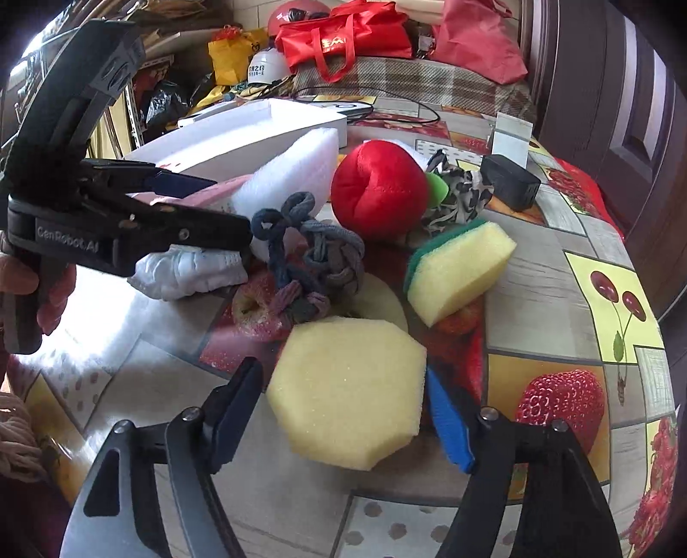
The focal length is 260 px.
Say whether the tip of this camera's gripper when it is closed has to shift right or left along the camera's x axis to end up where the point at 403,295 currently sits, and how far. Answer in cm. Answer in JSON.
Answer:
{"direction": "right", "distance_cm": 3.7}

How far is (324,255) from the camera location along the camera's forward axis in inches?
4.88

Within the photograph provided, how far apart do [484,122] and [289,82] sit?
0.67m

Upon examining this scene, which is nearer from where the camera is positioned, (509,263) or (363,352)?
(363,352)

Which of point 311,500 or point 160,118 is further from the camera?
point 160,118

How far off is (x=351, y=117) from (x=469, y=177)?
336 millimetres

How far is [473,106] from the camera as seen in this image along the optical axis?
1.692ft

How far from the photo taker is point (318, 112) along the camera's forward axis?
12.33 inches

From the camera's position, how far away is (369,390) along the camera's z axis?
91 mm

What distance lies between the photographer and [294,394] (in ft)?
0.29

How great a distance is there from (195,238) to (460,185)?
173 mm

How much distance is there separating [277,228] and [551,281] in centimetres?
19.9

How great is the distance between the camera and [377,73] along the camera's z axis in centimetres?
55.9

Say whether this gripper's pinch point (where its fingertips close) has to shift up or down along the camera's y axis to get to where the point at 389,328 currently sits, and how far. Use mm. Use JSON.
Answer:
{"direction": "up", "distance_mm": 21}

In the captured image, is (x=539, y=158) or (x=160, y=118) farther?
(x=160, y=118)

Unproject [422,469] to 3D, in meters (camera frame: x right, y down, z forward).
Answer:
(0.036, 0.078, 0.093)

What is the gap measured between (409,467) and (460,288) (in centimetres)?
8.5

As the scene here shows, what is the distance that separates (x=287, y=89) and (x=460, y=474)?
1020 millimetres

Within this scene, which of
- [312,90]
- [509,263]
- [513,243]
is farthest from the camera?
[312,90]

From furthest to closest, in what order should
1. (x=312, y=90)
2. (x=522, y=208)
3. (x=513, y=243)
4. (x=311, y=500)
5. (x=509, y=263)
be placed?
1. (x=312, y=90)
2. (x=522, y=208)
3. (x=509, y=263)
4. (x=513, y=243)
5. (x=311, y=500)

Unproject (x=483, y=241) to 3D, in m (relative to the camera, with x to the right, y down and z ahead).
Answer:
(0.075, -0.026, 0.123)

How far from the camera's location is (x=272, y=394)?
0.305 feet

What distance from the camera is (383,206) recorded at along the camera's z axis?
14.7 cm

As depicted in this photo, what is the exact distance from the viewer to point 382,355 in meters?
0.10

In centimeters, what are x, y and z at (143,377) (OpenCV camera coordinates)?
(-11.9, 5.2, 12.2)

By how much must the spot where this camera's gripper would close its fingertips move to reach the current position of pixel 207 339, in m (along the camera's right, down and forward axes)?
(-0.079, -0.008, 0.011)

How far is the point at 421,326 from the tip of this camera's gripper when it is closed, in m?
0.05
